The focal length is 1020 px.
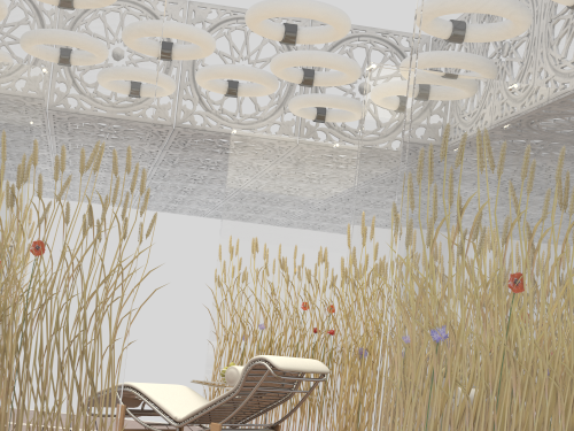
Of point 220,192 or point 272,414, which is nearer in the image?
point 272,414

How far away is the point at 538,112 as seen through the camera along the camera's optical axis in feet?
12.0

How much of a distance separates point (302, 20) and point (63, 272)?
6154 mm

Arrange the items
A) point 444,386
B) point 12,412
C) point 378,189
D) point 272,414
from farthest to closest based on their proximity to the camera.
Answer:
1. point 272,414
2. point 378,189
3. point 12,412
4. point 444,386

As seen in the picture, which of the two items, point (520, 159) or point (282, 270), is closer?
point (520, 159)

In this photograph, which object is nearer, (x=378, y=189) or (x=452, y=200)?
(x=452, y=200)

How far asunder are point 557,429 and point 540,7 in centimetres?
146

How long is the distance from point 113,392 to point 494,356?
5.85 feet

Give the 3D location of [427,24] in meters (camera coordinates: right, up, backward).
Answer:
(0.48, 0.65, -3.60)

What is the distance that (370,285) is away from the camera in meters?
6.06

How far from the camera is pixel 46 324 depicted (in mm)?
4445

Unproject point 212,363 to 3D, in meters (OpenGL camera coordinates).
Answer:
(-0.61, -1.22, -8.32)

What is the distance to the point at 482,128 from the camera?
11.8 feet

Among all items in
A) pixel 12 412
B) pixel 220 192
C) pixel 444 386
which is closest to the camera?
pixel 444 386

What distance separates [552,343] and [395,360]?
561 millimetres

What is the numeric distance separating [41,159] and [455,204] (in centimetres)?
193

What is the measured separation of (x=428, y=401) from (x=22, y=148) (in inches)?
85.1

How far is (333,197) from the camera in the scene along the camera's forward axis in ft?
28.4

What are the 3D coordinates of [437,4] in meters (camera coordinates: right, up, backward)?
(0.51, 0.72, -3.61)

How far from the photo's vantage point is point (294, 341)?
848 centimetres

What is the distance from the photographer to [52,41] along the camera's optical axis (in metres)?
4.57

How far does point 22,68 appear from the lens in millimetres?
4532

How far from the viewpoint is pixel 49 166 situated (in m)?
4.52
